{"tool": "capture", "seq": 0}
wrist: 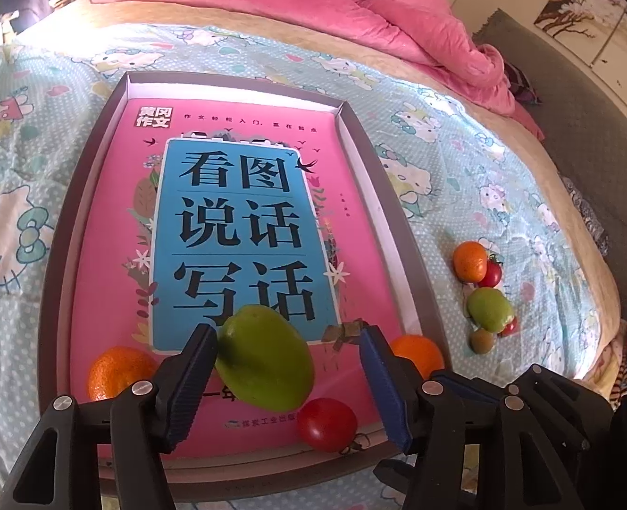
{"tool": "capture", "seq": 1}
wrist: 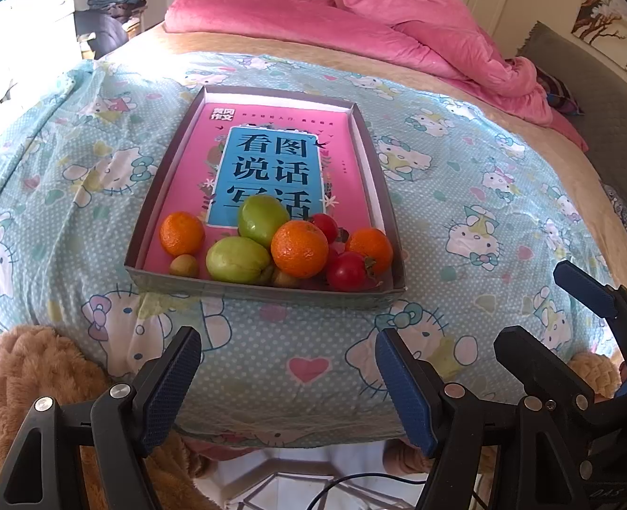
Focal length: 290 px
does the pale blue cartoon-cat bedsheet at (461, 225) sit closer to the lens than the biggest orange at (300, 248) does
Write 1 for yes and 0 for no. 0
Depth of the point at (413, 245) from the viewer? 295 mm.
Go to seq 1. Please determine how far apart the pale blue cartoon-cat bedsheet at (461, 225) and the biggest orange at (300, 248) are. 247 mm.
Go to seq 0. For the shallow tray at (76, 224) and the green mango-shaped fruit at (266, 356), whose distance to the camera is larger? The shallow tray.
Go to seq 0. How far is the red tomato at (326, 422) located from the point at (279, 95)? 267 mm.
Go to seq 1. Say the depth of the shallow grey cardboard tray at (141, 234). 207 mm.
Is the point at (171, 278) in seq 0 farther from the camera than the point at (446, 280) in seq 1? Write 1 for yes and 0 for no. 0
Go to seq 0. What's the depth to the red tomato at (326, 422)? 122 mm.
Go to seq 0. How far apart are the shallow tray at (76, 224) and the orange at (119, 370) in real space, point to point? 94 mm.
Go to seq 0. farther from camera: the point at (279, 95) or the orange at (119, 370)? The point at (279, 95).
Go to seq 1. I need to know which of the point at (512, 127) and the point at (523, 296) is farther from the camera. The point at (512, 127).
